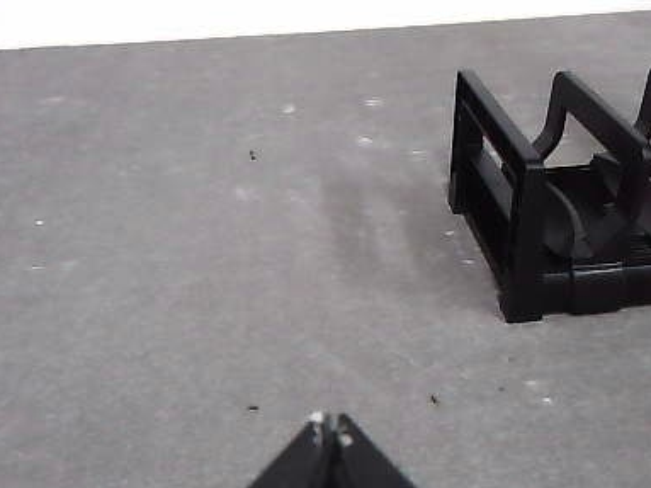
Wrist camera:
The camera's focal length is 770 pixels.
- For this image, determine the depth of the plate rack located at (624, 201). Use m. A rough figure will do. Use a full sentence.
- From the viewpoint of this photo, the plate rack located at (624, 201) is 0.35 m away.
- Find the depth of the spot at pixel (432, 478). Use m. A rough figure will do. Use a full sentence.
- In this image, the depth of the spot at pixel (432, 478) is roughly 0.27 m.
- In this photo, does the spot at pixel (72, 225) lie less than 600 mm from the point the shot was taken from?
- Yes.
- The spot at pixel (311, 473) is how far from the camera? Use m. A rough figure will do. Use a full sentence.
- Seen from the camera, the spot at pixel (311, 473) lies at a depth of 0.10 m.
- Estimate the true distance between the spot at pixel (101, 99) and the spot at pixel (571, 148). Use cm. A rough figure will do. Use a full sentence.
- The segment joining the spot at pixel (101, 99) and the spot at pixel (571, 148) has a length of 36 cm.
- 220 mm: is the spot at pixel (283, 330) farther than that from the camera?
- Yes.
